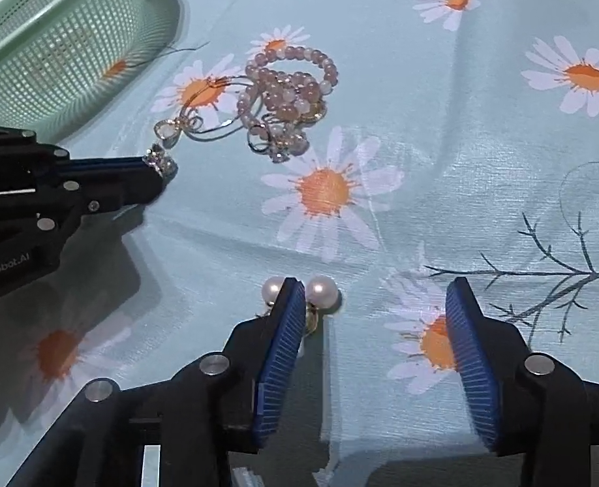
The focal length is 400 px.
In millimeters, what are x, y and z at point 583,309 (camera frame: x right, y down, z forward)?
(88, 25, 104)

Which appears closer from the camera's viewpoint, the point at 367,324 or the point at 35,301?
the point at 367,324

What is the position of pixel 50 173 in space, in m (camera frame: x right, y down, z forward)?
(-0.110, -0.025, 0.150)

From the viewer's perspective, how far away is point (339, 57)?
0.19m

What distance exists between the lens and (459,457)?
0.313 ft

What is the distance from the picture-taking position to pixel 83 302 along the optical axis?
157 millimetres

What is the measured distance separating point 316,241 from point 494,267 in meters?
0.06

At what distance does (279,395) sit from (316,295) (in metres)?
0.05

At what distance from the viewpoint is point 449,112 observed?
149mm

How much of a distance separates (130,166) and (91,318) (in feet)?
0.23

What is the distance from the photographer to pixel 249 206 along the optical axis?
0.16 metres

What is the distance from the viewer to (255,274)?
146 millimetres

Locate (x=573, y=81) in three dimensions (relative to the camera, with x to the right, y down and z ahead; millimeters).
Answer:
(117, -68, 133)

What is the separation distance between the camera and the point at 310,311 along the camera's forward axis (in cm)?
13.4

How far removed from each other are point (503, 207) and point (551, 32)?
10.8cm

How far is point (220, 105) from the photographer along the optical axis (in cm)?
19.4

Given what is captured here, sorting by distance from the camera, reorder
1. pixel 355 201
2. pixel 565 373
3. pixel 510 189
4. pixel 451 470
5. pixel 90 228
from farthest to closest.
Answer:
pixel 90 228 > pixel 355 201 > pixel 510 189 > pixel 451 470 > pixel 565 373

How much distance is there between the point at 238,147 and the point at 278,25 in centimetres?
10.2

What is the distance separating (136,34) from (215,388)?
0.28m

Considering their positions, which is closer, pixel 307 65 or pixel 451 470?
pixel 451 470

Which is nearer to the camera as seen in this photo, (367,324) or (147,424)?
(147,424)

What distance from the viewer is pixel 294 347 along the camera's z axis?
10.7 cm

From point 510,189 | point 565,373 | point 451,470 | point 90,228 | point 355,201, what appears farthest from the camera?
point 90,228
